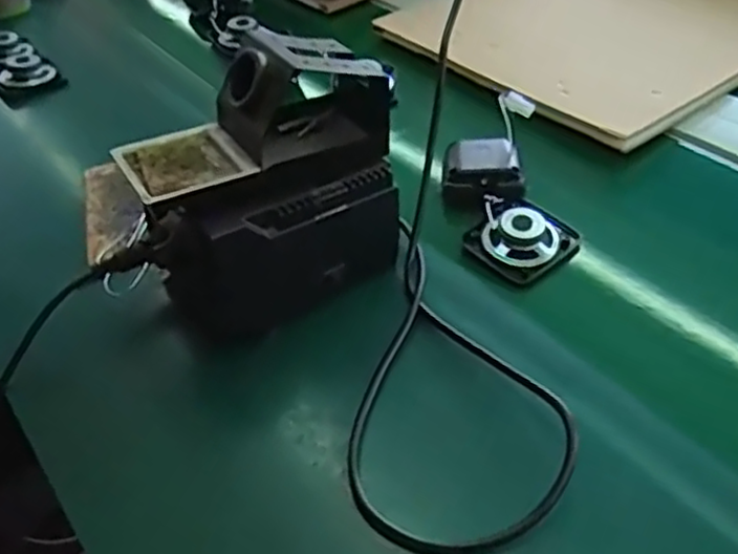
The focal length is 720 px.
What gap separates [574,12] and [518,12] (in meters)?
0.068

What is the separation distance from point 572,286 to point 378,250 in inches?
5.50

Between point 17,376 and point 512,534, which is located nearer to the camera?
point 512,534

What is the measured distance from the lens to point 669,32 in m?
0.800

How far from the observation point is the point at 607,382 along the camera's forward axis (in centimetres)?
43.9

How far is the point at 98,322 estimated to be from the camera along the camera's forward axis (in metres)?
0.483

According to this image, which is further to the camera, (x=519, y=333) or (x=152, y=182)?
(x=519, y=333)

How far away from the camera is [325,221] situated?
0.454 meters

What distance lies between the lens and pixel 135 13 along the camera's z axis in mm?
1103

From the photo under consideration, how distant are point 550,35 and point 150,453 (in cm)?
61.2

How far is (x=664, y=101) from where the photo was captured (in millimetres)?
637

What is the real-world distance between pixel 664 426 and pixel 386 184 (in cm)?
22.5

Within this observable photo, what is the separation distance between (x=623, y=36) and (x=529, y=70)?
169mm

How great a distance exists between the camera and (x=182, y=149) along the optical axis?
17.69 inches

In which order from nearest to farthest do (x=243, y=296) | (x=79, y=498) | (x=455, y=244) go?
1. (x=79, y=498)
2. (x=243, y=296)
3. (x=455, y=244)

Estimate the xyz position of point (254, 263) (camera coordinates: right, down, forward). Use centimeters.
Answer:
(-7.1, -0.8, 44.4)

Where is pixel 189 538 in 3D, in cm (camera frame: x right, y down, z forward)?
(-10.2, 14.8, 40.7)

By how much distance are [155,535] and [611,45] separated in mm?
658

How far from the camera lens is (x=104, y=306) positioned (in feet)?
1.605

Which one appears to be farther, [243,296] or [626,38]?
[626,38]

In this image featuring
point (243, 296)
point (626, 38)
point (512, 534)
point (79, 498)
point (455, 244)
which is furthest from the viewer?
point (626, 38)

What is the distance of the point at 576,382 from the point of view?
43.6 centimetres

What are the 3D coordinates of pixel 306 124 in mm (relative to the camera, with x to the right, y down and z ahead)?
(-43, -105, 495)
